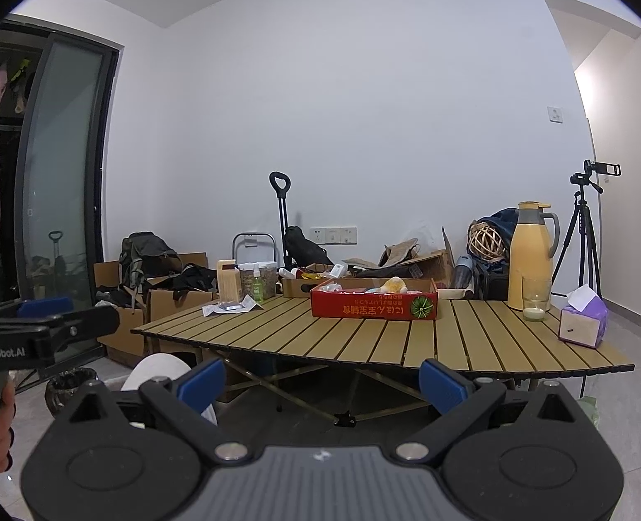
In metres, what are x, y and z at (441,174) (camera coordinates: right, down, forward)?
(0.596, -0.440, 1.422)

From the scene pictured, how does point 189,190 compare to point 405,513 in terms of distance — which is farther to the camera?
point 189,190

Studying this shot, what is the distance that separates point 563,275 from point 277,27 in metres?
2.239

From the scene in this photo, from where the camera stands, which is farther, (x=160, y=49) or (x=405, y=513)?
(x=160, y=49)

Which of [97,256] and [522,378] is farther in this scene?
[97,256]

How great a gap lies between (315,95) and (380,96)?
0.365 m

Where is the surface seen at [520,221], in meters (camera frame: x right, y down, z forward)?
(0.570, -0.123, 0.749)

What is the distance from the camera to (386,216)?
5.027ft

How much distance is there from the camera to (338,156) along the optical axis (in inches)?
62.39

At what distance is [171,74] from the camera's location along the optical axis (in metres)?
1.867

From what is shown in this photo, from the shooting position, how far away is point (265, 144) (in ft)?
5.599

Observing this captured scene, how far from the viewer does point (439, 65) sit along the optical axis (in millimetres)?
1347

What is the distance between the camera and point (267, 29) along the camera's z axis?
1619mm

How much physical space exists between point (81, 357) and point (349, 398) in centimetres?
185.0

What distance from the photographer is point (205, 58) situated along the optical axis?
1774 millimetres

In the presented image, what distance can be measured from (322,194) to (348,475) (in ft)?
5.368

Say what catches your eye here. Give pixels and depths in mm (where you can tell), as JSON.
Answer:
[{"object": "slatted table", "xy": [388, 342], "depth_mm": 590}, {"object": "drinking glass", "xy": [535, 297]}, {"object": "yellow plush toy", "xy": [392, 285], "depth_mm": 774}, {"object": "red cardboard box", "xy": [374, 309], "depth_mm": 752}]

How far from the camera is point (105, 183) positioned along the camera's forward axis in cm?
169.6
